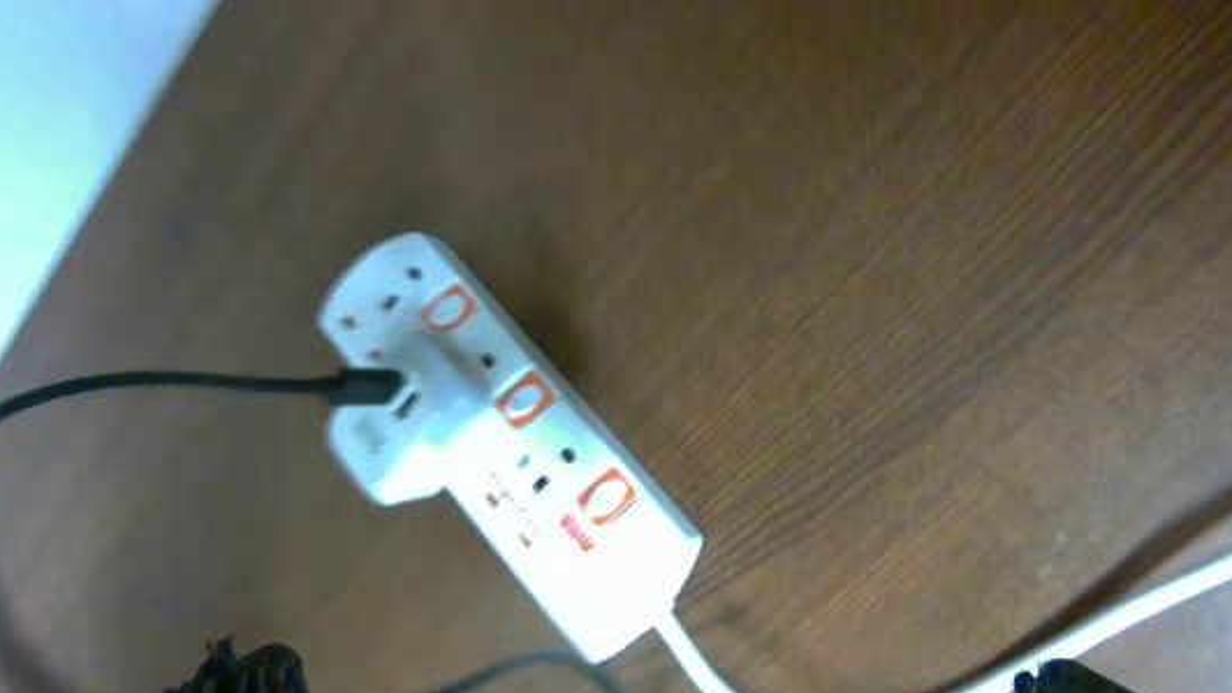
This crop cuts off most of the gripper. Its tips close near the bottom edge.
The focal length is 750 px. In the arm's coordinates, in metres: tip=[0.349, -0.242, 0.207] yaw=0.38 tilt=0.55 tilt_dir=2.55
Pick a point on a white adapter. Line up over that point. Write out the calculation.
White adapter: at (487, 432)
Where the gripper would land: (850, 512)
Offset right in the picture ≈ -0.147 m
Offset up in the picture ≈ 0.031 m
Picture right, in the arm's axes = (cos(yaw), sin(yaw)) = (cos(0.38), sin(0.38)) = (0.929, 0.371)
Picture up, in the arm's axes = (-sin(yaw), cos(yaw)) = (-0.371, 0.929)
Move = offset right × picture right + offset up × picture up = -0.147 × (0.929, 0.371) + 0.031 × (-0.371, 0.929) = (-0.148, -0.026) m
Goal = tip + move = (0.349, -0.242) + (-0.148, -0.026) = (0.201, -0.268) m
Distance to move = √((-0.148)² + (-0.026)²) = 0.150 m
Already lined up (within 0.02 m)? 0.150 ≥ 0.02, so no
